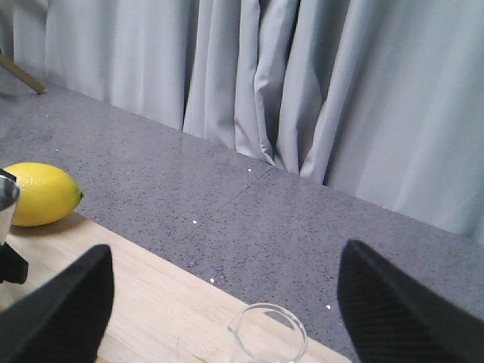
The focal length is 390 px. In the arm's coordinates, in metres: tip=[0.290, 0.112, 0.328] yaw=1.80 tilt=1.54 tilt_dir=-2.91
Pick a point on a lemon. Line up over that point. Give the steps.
Lemon: at (42, 192)
Spot straight below the gripper: below the image
Error right in the image ~ -0.170 m
Error up in the image ~ 0.246 m
Image right, in the arm's axes = (cos(yaw), sin(yaw)) = (cos(1.80), sin(1.80)) = (-0.227, 0.974)
Image up, in the arm's axes = (-sin(yaw), cos(yaw)) = (-0.974, -0.227)
Move = error right * image right + error up * image up = -0.170 * (-0.227, 0.974) + 0.246 * (-0.974, -0.227) = (-0.201, -0.221) m
Goal = tip + move = (0.290, 0.112) + (-0.201, -0.221) = (0.089, -0.109) m
Length of the move = sqrt((-0.201)**2 + (-0.221)**2) = 0.299 m
Lined up already (within 0.02 m)? 0.299 >= 0.02, so no
